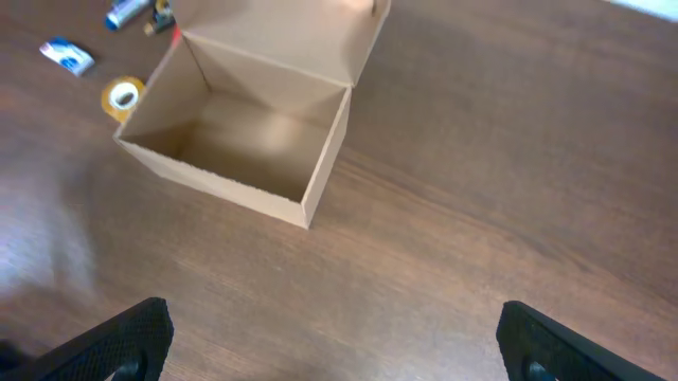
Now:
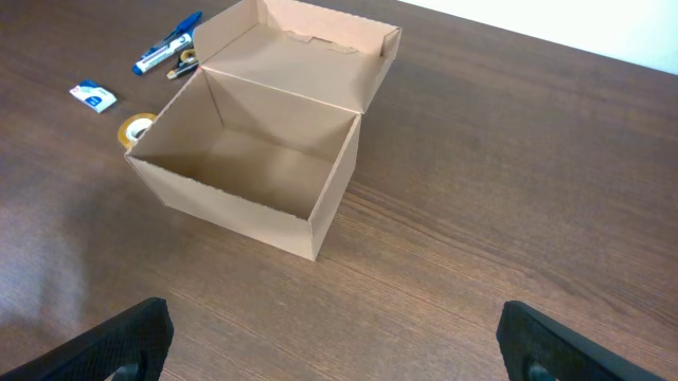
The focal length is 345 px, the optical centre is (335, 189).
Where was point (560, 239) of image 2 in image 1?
[540, 204]
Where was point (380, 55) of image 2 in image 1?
[372, 12]
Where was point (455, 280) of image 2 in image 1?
[439, 245]
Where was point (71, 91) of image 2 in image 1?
[42, 50]
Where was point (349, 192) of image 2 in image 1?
[339, 159]
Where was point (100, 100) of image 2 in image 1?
[75, 61]
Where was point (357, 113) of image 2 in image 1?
[347, 86]
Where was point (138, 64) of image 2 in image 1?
[110, 15]
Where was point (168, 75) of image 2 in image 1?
[145, 30]
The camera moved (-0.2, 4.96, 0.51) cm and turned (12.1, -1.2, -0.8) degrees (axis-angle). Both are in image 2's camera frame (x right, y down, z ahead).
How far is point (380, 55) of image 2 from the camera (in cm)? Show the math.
Same point in image 1: (372, 12)
Lens distortion: small
Without the rotation = (372, 12) rotated by (-12.1, 1.2, 0.8) degrees = (378, 96)
Disparity in y = 96 − 55 = 41 px
Pixels from centre = 96 − 189 = -93 px
Depth = (focal length × move down − pixels from centre × move ahead) / disparity = (345 × 4.96 − (-93) × 0.51) / 41 = (1711.2 − (-47.43)) / 41 = 1758.63 / 41 = 42.9 cm
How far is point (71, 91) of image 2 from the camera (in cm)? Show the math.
Same point in image 1: (42, 50)
Lens distortion: small
Without the rotation = (42, 50) rotated by (-12.1, 1.2, 0.8) degrees = (72, 127)
Disparity in y = 127 − 91 = 36 px
Pixels from centre = 127 − 189 = -62 px
Depth = (focal length × move down − pixels from centre × move ahead) / disparity = (345 × 4.96 − (-62) × 0.51) / 36 = (1711.2 − (-31.62)) / 36 = 1742.82 / 36 = 48.4 cm
